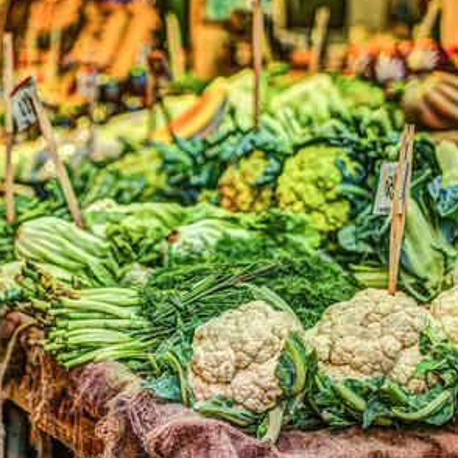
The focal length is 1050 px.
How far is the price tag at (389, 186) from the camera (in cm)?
287.7
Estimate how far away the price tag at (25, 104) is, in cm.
395.4
